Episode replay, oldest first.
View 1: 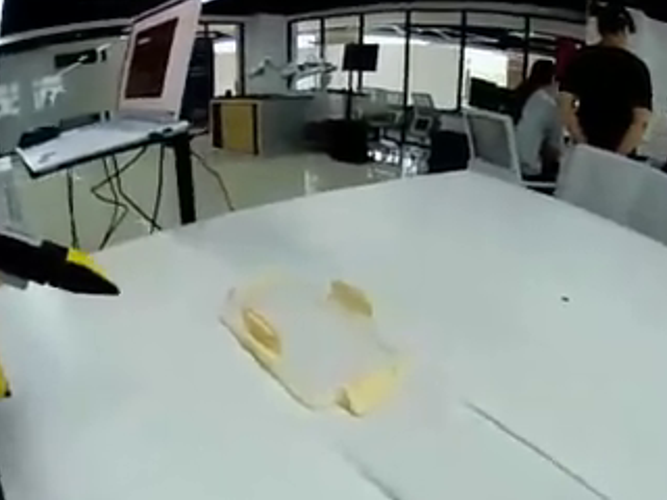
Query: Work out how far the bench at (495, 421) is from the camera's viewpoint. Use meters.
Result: 0.30 m
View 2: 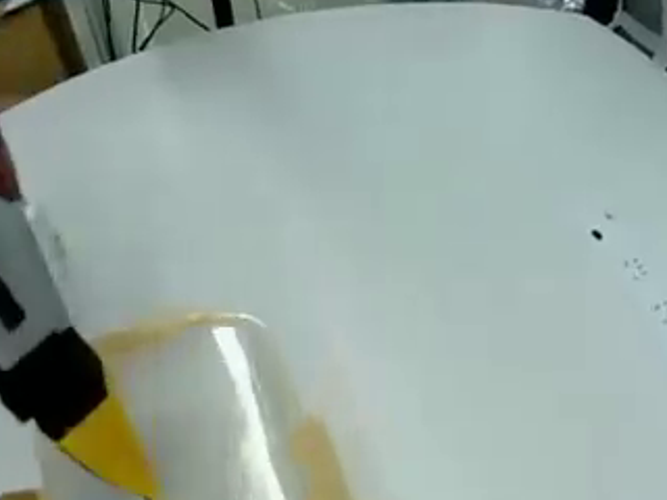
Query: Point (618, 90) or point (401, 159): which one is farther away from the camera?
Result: Point (618, 90)
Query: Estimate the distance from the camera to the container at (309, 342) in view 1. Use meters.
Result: 0.38 m
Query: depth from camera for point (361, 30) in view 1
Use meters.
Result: 5.01 m
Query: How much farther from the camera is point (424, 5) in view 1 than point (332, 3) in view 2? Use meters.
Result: 2.09 m
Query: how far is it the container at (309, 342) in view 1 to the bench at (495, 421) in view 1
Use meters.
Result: 0.17 m
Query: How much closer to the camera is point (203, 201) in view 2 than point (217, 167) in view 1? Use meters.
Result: 3.85 m
